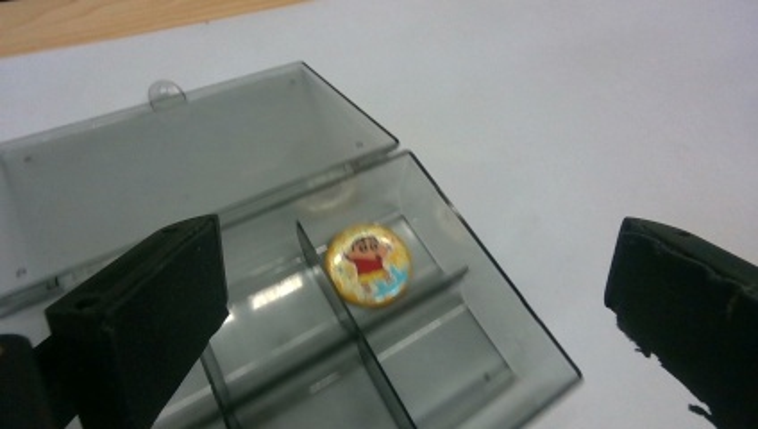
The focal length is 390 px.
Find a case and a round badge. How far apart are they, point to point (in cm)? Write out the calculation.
Case: at (256, 149), depth ≈ 23.5 cm
Round badge: at (367, 254), depth ≈ 20.2 cm
Gap in the image plane ≈ 9.1 cm
Depth gap = 23.5 - 20.2 = 3.3 cm
Distance = √(gap in the image plane² + depth gap²) = √(9.1² + 3.3²) = 9.7 cm
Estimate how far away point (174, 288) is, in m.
0.069
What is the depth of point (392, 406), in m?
0.172
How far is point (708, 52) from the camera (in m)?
0.355
